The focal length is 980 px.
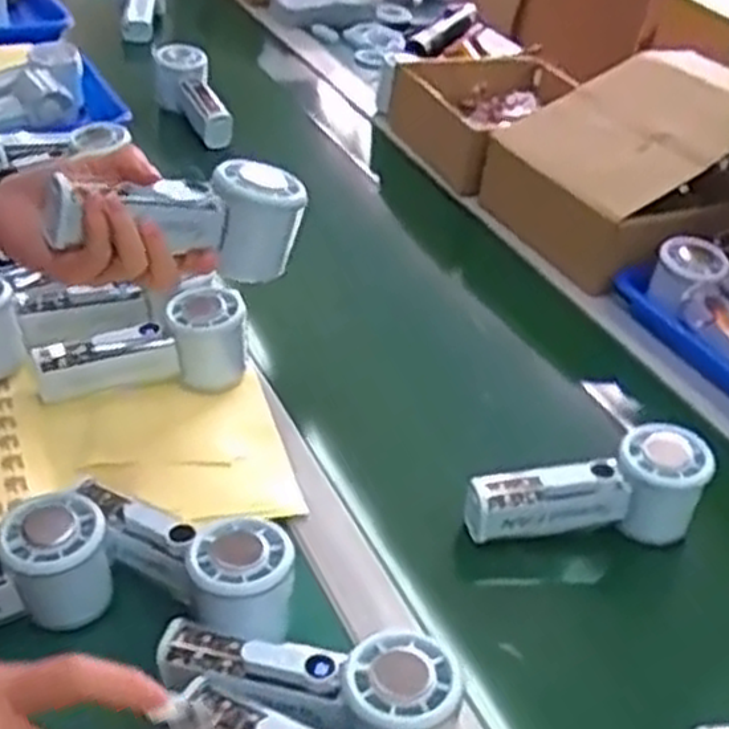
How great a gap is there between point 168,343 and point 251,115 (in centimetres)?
84.6

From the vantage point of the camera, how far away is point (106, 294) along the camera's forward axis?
73.0 centimetres

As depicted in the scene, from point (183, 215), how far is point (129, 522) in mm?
182

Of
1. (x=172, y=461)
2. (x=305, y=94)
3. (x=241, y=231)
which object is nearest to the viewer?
(x=241, y=231)

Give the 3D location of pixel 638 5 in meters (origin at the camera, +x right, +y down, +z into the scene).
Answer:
(0.562, -0.737, 2.095)

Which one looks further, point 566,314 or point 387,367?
point 387,367

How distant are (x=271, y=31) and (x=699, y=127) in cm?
75.6

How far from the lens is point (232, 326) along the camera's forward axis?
689 mm

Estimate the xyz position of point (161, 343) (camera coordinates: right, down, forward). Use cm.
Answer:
(-14.5, -1.4, 69.1)

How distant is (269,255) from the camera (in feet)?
2.008

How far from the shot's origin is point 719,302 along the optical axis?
2.636 feet

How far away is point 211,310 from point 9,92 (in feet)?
1.521

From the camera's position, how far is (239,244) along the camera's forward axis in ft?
1.965

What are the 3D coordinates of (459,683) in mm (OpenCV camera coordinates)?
(45, 153, 463)

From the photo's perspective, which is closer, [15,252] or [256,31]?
[15,252]

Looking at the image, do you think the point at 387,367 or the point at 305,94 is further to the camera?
the point at 387,367

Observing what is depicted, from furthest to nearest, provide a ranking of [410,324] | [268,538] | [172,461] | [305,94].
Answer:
[410,324]
[305,94]
[172,461]
[268,538]

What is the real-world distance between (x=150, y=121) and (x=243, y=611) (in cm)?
80.7

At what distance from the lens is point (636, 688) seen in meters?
0.964

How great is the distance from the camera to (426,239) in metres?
1.145

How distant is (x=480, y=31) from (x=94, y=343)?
1.019 metres

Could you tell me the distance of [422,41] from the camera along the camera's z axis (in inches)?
51.58

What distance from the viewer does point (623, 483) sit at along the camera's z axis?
62.8 cm
